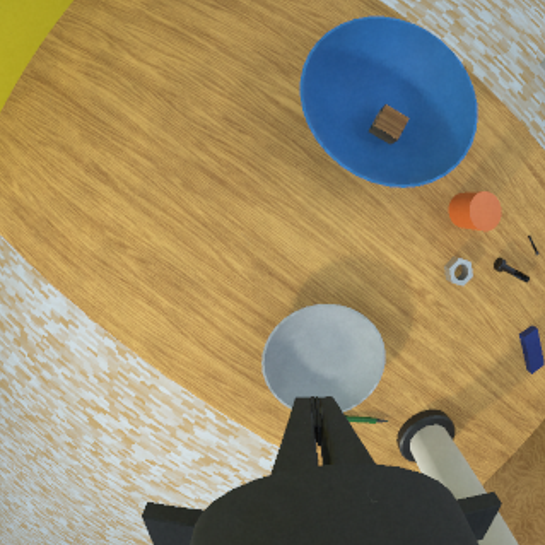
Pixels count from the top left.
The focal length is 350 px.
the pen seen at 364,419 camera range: 43.6 centimetres
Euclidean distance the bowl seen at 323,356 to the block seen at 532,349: 31.9 centimetres
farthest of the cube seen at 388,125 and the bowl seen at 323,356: the bowl
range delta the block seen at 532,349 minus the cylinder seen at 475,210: 6.6 centimetres
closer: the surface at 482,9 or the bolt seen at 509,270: the bolt seen at 509,270
